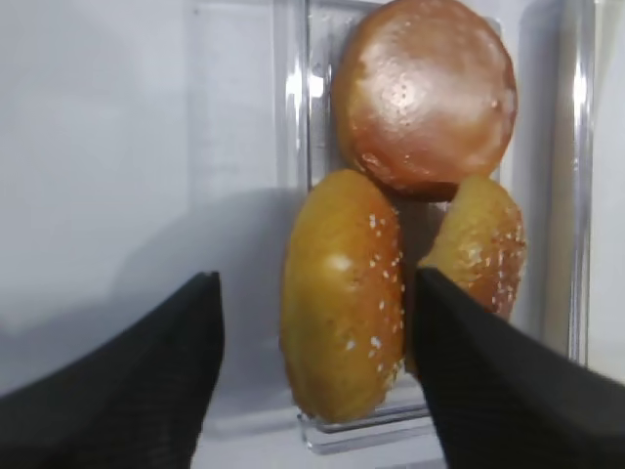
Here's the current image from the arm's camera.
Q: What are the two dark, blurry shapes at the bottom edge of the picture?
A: The gripper's fingers
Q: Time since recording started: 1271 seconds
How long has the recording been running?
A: 1271 seconds
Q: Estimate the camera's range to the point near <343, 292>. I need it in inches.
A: ~5.6 inches
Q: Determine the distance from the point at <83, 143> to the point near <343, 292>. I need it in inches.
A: ~4.9 inches
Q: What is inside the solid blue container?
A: The container isn't solid blue; it's clear, and it holds bread-like items.
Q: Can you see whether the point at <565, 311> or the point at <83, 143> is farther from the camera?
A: The point at <565, 311>
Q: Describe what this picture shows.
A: Two dark gripper fingers, blurry in the foreground, are positioned over a clear container holding three shiny brown and golden items that look like bread rolls.
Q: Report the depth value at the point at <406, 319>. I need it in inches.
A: ~6.7 inches
